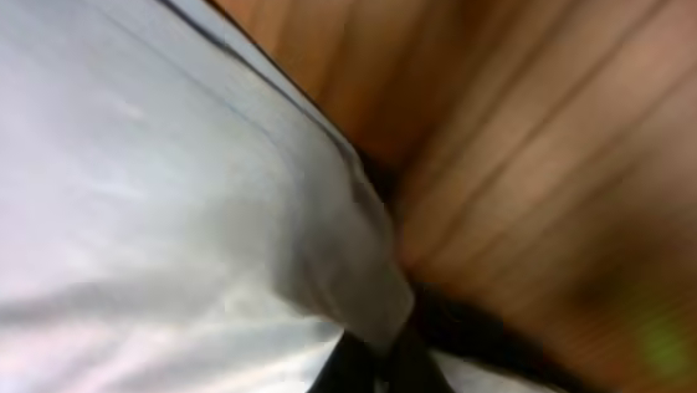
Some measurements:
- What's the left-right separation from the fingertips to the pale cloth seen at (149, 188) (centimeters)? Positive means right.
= -6.3
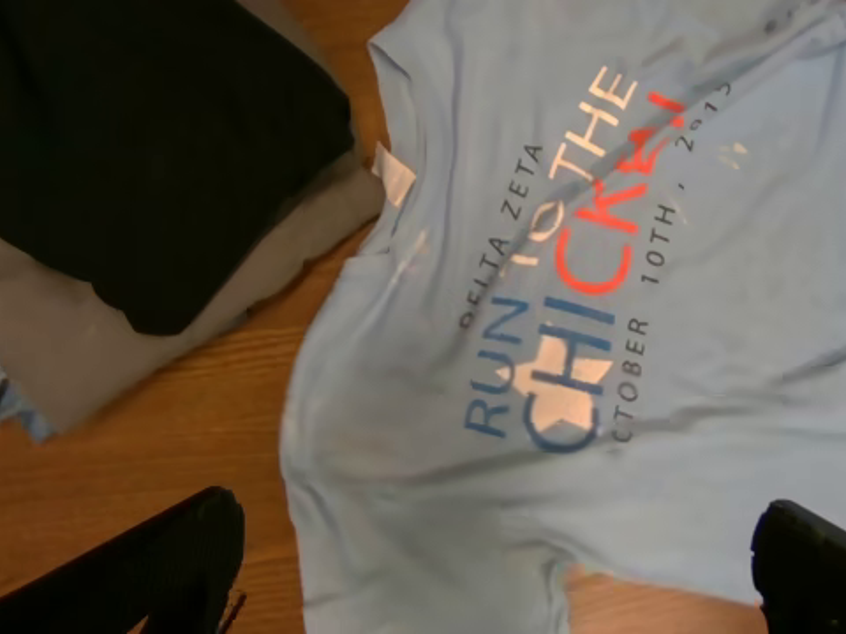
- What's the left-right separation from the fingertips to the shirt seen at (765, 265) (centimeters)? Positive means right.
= 19.9
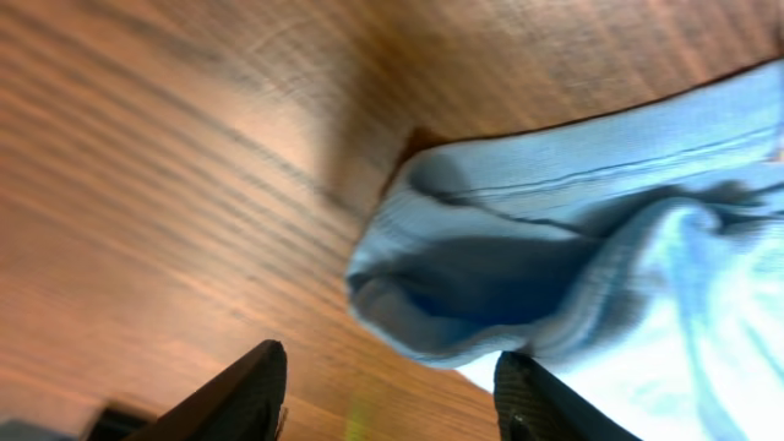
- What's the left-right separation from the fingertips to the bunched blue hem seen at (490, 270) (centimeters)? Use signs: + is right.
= 2.8
